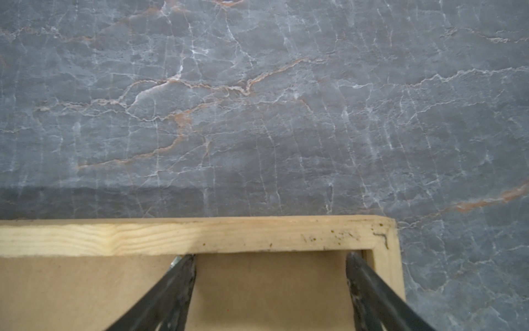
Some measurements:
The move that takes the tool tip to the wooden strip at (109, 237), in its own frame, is 7.8 centimeters left, 1.4 centimeters up and 0.4 centimeters forward.
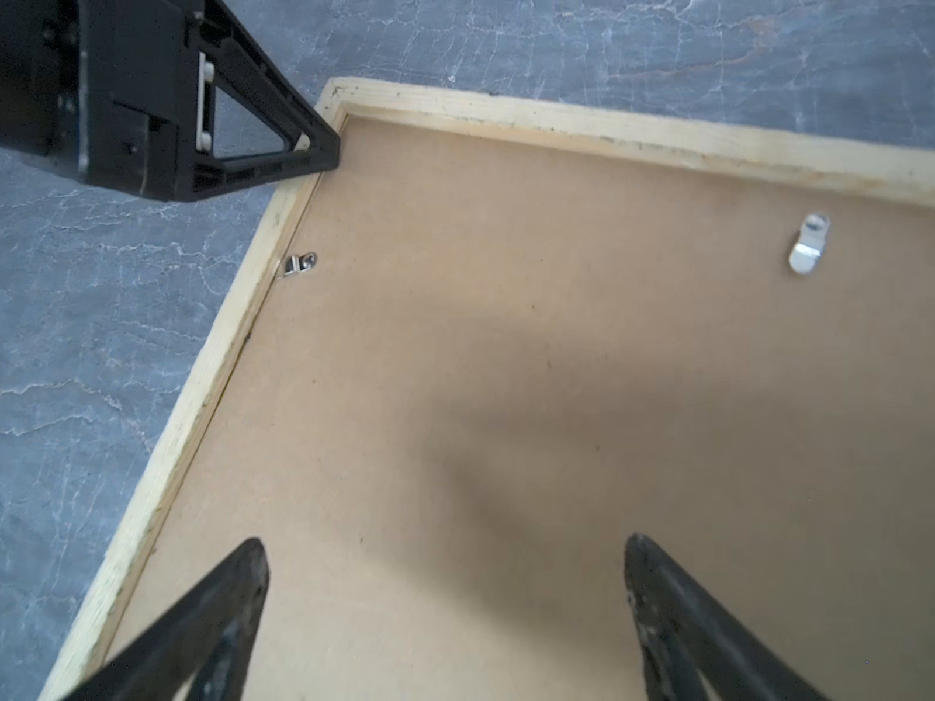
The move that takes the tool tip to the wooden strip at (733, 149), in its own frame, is 11.3 centimeters right, 7.9 centimeters up and 10.4 centimeters forward.
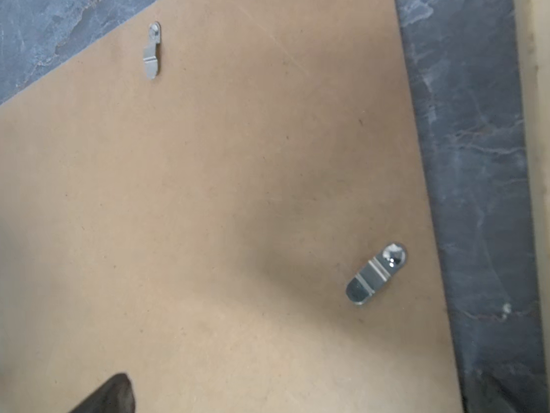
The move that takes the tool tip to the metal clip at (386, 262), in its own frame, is 2.8 centimeters right, 2.5 centimeters up and 2.4 centimeters forward.
